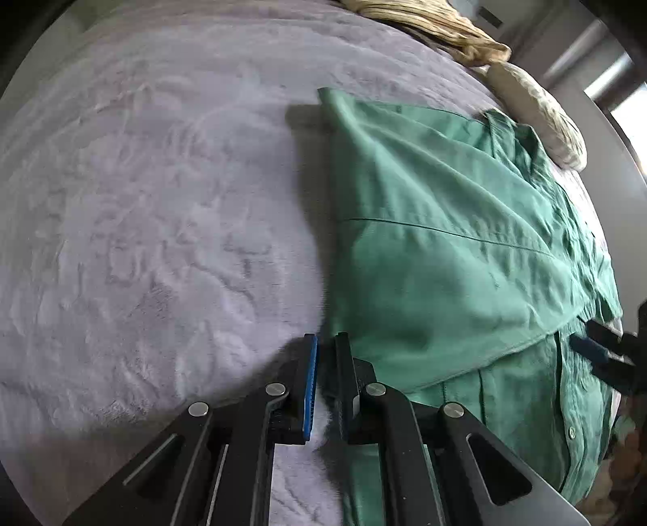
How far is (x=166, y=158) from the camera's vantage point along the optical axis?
0.363 ft

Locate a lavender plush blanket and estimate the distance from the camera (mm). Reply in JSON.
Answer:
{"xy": [142, 223], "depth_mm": 98}

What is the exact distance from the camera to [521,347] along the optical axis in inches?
5.68

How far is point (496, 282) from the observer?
152 millimetres

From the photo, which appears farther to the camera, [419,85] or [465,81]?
[465,81]

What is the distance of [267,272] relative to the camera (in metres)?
0.113

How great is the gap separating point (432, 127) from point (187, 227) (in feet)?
0.669

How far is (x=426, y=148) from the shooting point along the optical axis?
0.545ft

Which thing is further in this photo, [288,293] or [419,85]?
[419,85]

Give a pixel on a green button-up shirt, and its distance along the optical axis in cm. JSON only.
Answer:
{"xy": [445, 251], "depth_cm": 14.0}

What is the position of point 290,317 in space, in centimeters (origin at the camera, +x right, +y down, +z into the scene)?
(-1.6, 1.9, 11.3)

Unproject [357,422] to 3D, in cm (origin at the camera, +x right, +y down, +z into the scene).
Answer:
(1.0, 4.4, 6.7)

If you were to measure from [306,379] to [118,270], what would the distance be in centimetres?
9.8

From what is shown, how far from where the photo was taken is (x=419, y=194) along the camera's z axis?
149 millimetres

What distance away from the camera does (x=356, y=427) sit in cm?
6.5

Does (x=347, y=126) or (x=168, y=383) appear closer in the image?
(x=168, y=383)

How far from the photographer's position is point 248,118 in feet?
0.442

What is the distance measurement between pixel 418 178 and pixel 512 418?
19.0 cm

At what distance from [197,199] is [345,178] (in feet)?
0.274
